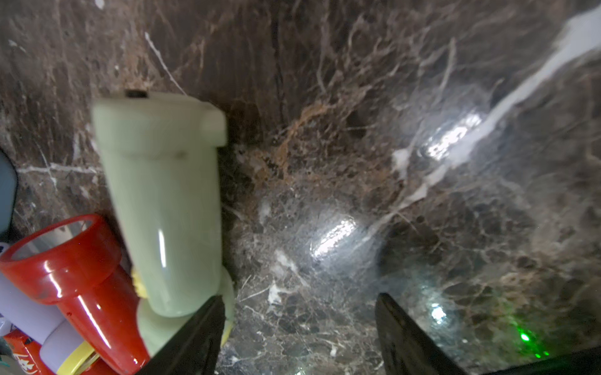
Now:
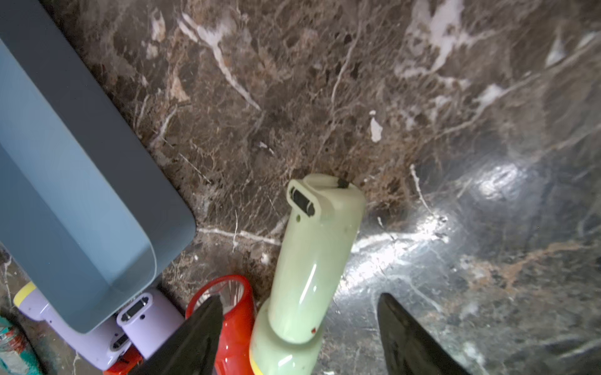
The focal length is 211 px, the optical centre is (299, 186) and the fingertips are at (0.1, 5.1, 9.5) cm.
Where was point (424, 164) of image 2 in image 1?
[156, 29]
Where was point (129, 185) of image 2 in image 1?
out of view
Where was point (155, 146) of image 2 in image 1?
out of view
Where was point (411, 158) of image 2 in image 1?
[141, 23]
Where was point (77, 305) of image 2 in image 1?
out of view
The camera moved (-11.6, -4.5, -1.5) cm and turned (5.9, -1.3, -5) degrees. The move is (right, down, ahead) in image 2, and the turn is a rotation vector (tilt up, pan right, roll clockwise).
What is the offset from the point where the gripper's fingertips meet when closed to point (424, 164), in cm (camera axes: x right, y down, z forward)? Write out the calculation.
Match in image 1: (156, 29)
Lens distortion: small
Corrected for the turn = (156, 29) rotated by (-5.9, 1.3, 5) degrees = (184, 52)
Shift in x = 184 − 424 = -240 px
Pixels from centre = 184 − 299 = -115 px
Depth = (focal length × move right − pixels from centre × move ahead) / shift = (211 × (-11.6) − (-115) × (-1.5)) / (-240) = (-2447.6 − 172.5) / (-240) = -2620.1 / (-240) = 10.9 cm
Right of the camera = (x − centre x) × depth / focal length = (424 − 299) × 10.9 / 211 = 6.5 cm
Down from the camera = (y − centre y) × depth / focal length = (164 − 186) × 10.9 / 211 = -1.1 cm
From the fingertips = (right, down, depth) − fingertips = (6.5, -1.1, 10.9) − (0.1, 5.1, 9.5) = (6.4, -6.2, 1.4) cm
Would closing now pinch that exact spot? no
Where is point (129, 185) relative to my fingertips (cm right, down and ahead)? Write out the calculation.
Match in image 1: out of view, so can't triangulate
Depth by eye ≈ 13.3 cm
Right of the camera = (x − centre x) × depth / focal length = (129 − 299) × 13.3 / 211 = -10.7 cm
Down from the camera = (y − centre y) × depth / focal length = (185 − 186) × 13.3 / 211 = -0.1 cm
From the fingertips = (right, down, depth) − fingertips = (-10.7, -0.1, 13.3) − (0.1, 5.1, 9.5) = (-10.8, -5.2, 3.8) cm
Would closing now pinch that exact spot? no
